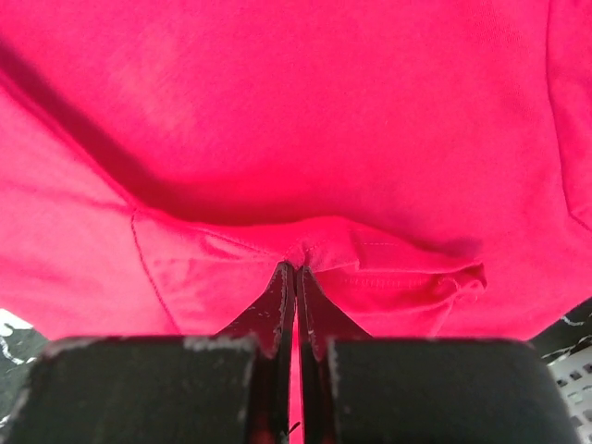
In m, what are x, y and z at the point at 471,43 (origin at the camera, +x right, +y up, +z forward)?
(0.071, 0.075, 0.147)

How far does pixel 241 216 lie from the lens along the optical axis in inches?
6.92

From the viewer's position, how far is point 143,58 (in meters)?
0.14

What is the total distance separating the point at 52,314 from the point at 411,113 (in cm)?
20.6

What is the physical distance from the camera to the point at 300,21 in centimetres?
13.6

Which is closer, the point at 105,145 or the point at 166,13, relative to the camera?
the point at 166,13

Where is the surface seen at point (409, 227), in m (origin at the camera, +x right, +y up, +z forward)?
(0.058, -0.001, 0.191)

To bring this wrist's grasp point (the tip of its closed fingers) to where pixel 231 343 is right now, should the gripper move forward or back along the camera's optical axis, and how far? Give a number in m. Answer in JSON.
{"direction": "back", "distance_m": 0.115}

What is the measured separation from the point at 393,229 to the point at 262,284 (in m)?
0.07

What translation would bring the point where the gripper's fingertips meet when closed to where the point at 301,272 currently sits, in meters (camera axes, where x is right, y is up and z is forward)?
(0.002, 0.003, -0.019)

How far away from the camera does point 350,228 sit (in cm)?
17.7

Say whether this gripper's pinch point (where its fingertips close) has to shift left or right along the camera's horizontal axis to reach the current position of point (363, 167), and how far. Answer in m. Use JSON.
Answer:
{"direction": "right", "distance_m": 0.032}

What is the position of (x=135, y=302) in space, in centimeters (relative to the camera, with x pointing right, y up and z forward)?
(-8.4, -3.9, 18.3)

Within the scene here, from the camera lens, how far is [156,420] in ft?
0.10

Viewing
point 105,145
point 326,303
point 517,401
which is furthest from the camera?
point 105,145

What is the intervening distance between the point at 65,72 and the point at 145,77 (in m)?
0.03

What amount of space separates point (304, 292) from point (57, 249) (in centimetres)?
12.9

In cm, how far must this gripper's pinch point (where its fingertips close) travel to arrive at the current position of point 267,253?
1.4

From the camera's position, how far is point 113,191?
153mm

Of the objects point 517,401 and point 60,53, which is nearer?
point 517,401

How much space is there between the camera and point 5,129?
136mm

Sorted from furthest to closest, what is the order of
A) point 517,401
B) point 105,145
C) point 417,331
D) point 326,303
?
point 417,331, point 105,145, point 326,303, point 517,401

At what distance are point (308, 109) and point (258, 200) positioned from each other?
0.05 meters

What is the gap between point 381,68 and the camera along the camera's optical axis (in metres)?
0.15

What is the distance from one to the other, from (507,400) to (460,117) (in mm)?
159

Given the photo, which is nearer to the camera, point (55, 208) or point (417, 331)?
point (55, 208)

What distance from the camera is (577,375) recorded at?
256mm
